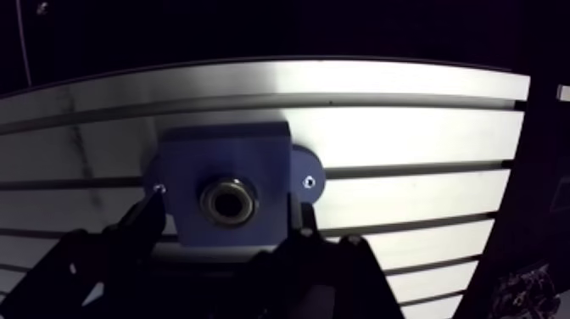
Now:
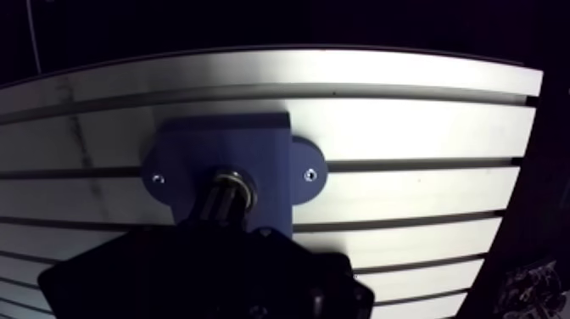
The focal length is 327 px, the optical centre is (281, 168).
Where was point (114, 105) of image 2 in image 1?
[116, 116]
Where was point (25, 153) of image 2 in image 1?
[24, 163]
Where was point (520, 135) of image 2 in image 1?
[510, 138]
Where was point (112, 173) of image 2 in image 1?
[113, 183]
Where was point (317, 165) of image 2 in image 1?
[316, 172]
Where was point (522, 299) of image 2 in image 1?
[515, 304]
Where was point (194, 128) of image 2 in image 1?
[197, 138]
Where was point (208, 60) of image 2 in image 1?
[207, 72]
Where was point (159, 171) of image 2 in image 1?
[160, 181]
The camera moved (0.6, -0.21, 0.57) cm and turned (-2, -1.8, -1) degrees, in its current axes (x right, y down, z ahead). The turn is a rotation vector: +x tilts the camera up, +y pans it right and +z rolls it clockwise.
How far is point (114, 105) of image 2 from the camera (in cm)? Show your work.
Same point in image 1: (116, 116)
Lens distortion: too large to triangulate
Depth by eye ≈ 18.8 cm
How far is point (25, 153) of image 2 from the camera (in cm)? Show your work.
Same point in image 1: (24, 163)
Lens distortion: too large to triangulate
Depth by eye ≈ 19.6 cm
